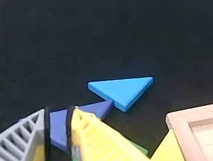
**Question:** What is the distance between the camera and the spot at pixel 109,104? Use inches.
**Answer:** 9.1 in

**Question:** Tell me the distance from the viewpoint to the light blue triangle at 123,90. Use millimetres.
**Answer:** 238 mm

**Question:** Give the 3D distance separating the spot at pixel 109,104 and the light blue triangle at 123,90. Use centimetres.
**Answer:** 1.5 cm

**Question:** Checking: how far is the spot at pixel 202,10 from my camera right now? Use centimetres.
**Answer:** 30.2 cm

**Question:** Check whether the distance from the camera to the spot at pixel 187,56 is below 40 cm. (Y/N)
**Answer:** Y

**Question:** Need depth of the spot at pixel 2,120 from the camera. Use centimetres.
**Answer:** 22.8 cm

